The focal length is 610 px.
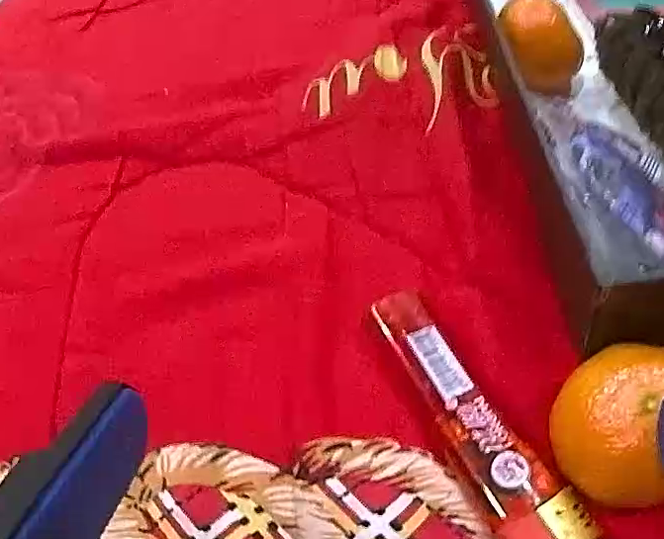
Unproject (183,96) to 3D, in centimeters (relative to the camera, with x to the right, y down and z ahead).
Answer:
(-6.5, -7.3, 24.9)

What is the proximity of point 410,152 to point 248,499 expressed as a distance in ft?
0.398

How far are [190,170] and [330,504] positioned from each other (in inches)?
5.24

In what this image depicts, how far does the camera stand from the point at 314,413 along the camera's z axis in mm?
151

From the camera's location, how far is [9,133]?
26.0 cm

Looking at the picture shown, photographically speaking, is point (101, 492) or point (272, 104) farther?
point (272, 104)

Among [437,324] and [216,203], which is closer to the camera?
[437,324]

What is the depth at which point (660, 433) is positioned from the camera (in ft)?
0.326

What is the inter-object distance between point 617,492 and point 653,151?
12.0cm

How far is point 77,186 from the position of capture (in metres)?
0.226

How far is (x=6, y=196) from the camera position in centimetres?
23.2

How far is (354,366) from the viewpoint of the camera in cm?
15.7

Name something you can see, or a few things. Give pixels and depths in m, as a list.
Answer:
- red wrapped stick [481,435]: 0.131 m
- tangerine [615,425]: 0.112 m
- red cloth [164,163]: 0.223 m

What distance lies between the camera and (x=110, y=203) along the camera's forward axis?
217mm

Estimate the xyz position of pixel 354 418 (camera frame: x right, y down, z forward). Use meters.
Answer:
(0.005, 0.037, 0.147)

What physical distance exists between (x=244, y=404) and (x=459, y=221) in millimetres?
83

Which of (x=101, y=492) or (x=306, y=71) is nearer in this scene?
(x=101, y=492)

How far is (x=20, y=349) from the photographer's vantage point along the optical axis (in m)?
0.182
